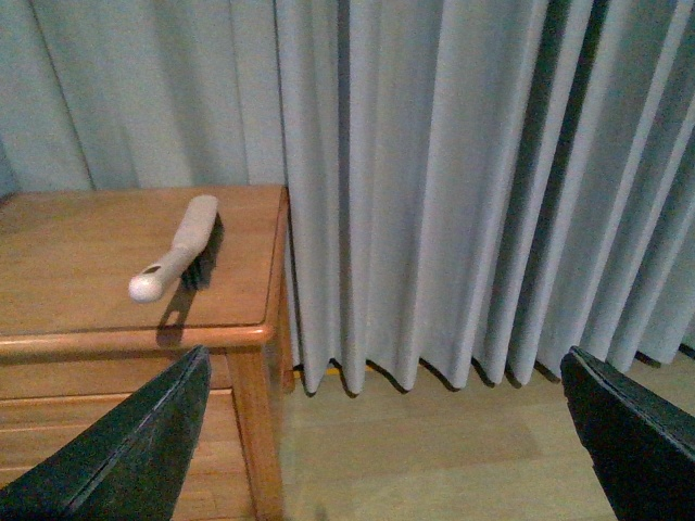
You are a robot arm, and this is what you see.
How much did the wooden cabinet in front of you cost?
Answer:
I can't tell from the photo
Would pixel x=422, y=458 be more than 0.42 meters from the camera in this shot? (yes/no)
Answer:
yes
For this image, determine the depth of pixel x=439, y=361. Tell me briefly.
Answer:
Roughly 1.088 meters from the viewpoint.
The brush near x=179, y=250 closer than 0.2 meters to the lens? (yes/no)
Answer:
no
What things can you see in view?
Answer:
A brush, a wooden cabinet, curtains, the floor and two dark gripper fingers
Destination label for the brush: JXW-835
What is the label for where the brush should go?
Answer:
JXW-835
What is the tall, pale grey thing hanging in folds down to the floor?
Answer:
A curtain
